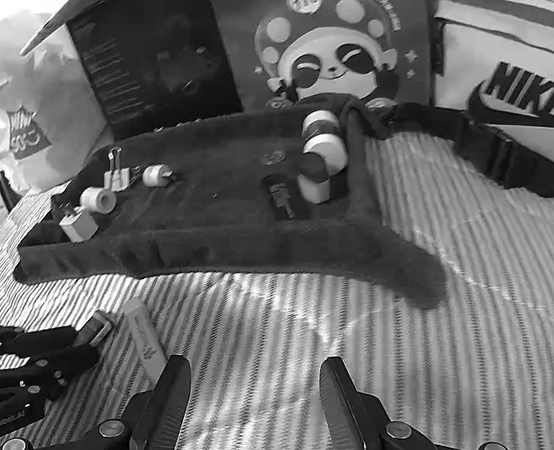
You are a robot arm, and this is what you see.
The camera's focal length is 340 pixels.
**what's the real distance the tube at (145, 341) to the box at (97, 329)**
That's roughly 1.9 inches.

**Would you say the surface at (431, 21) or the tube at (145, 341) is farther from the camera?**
Farther: the surface at (431, 21)

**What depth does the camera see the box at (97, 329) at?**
8.2 inches.

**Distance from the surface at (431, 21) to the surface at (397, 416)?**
About 14.6 inches apart.

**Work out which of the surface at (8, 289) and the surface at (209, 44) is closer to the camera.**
That's the surface at (8, 289).

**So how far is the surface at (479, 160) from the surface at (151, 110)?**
Estimated: 15.9 inches.

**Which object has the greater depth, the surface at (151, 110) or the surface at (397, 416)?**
The surface at (151, 110) sits farther back.

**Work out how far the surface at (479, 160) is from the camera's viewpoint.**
Its depth is about 10.7 inches.

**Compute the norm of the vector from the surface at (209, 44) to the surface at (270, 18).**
That's roughly 3.4 inches.

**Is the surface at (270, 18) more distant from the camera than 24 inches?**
No

